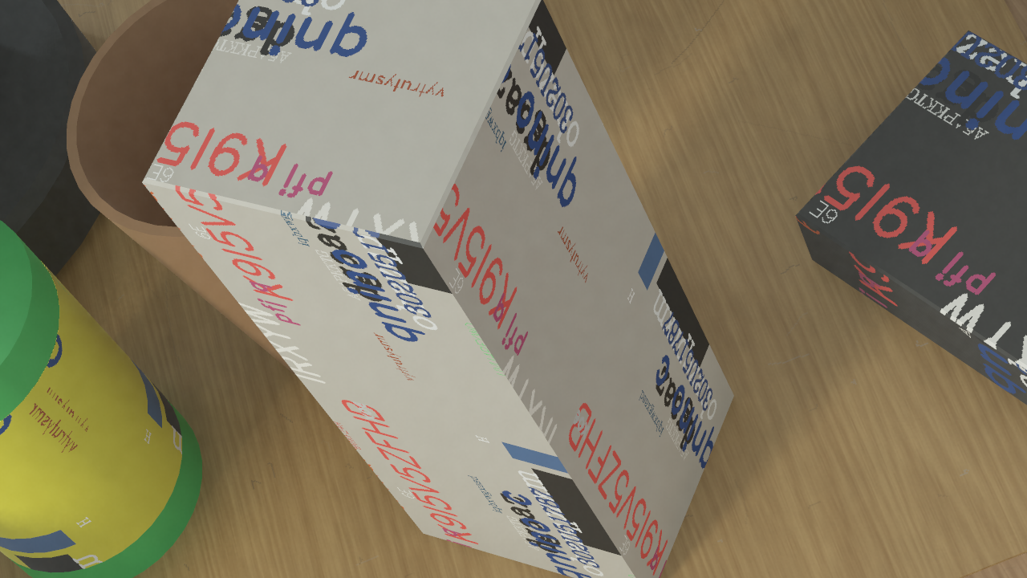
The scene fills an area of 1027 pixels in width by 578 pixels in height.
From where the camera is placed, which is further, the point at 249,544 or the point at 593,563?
the point at 249,544

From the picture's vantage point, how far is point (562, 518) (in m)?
0.624

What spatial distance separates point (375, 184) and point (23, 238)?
272 mm

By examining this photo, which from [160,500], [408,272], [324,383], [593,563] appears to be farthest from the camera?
[160,500]

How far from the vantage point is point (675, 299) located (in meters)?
0.626

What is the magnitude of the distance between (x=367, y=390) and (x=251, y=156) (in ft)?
0.301

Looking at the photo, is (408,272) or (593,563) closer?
(408,272)

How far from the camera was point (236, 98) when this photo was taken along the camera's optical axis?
1.751ft

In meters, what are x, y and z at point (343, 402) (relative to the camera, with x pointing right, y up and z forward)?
(-0.043, -0.029, 0.611)

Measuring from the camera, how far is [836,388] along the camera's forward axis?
67.2 centimetres

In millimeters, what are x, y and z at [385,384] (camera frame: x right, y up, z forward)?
(-31, -23, 585)

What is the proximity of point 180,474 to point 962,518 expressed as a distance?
8.95 inches

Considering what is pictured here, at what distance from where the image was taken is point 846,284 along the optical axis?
0.688 meters

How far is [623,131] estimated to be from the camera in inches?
29.05

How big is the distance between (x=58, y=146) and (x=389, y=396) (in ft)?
0.699

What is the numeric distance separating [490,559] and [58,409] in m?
0.128

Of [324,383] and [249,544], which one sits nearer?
[324,383]

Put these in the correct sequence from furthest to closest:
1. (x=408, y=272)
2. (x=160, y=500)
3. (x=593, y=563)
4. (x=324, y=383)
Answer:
(x=160, y=500) > (x=593, y=563) > (x=324, y=383) > (x=408, y=272)

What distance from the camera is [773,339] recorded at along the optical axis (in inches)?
27.01

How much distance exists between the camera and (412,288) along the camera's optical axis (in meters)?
0.522

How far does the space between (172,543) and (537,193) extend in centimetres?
22.3

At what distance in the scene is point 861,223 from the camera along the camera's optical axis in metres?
0.665

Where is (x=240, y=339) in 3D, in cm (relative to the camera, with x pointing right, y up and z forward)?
(-8.4, -1.5, 74.2)
